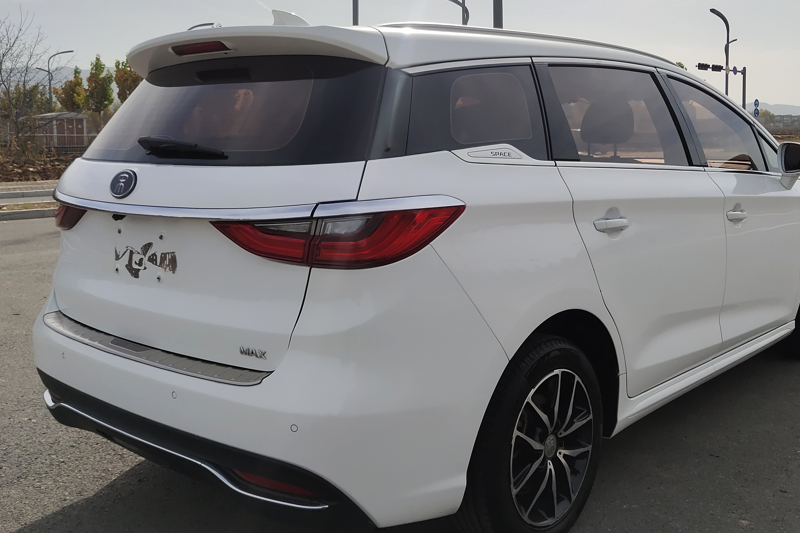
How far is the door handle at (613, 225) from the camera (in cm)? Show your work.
Edge pixels: (593, 225), (629, 224)
True size ≈ 11.6 cm
Size in pixels = sqrt((629 - 593)^2 + (225 - 224)^2) = 36 px
Focal length ≈ 790 px
Depth = focal length * true size / size in pixels = 790 * 11.6 / 36 = 254.6 cm
